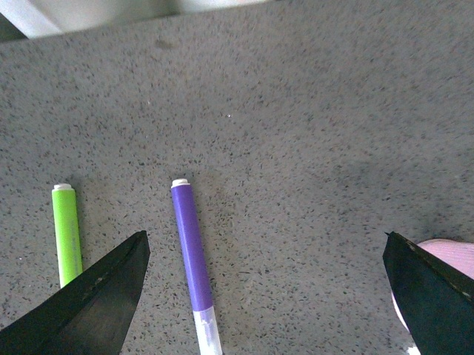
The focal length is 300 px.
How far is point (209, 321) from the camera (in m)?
0.209
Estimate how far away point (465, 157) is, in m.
0.242
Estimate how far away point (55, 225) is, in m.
0.218
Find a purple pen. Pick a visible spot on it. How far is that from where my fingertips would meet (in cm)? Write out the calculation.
Where the fingertips would meet: pixel (262, 243), depth ≈ 10.2 cm
Purple pen: pixel (181, 191), depth ≈ 22.3 cm
Forward = object depth − fingertip depth = 22.3 − 10.2 = 12.1 cm
Right of the fingertips ≈ -5.0 cm
Down from the fingertips ≈ -1.4 cm
Distance = √(forward² + right² + down²) = √(12.1² + (-5.0)² + (-1.4)²) = 13.2 cm
